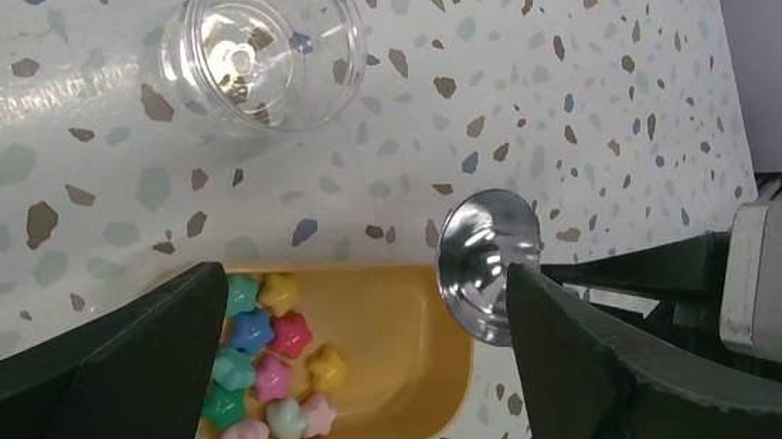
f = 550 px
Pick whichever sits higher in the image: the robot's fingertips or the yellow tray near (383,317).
the robot's fingertips
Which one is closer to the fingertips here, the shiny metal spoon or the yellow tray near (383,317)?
the shiny metal spoon
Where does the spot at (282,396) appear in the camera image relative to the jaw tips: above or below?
below
